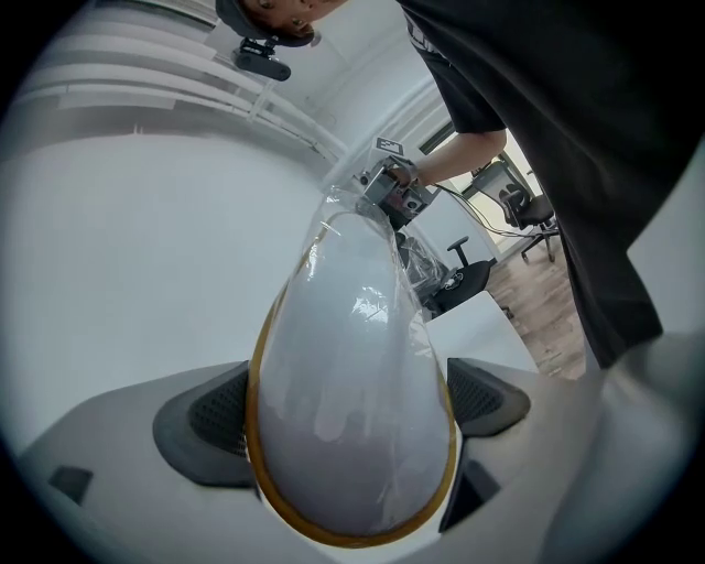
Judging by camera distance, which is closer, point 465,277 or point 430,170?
point 430,170

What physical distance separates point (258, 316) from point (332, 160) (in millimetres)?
2245

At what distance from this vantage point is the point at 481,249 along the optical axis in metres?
1.704

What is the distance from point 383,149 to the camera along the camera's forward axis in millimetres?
238

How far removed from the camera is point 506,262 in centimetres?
155.5

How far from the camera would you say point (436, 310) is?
1263mm

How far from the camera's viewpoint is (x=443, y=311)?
1.243 meters

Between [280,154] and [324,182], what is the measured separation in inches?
26.49

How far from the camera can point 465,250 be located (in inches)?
69.20

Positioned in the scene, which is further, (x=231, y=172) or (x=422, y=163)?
(x=231, y=172)

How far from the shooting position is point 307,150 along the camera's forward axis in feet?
6.759

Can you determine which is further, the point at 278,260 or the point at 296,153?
the point at 296,153

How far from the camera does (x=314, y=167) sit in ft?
7.053

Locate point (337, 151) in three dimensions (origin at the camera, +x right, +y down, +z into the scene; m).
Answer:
(-0.201, -1.647, 1.778)

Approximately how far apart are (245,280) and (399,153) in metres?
0.626

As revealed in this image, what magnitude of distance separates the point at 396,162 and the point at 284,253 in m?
0.708

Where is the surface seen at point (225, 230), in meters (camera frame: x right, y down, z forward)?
(-0.561, -0.223, 0.605)
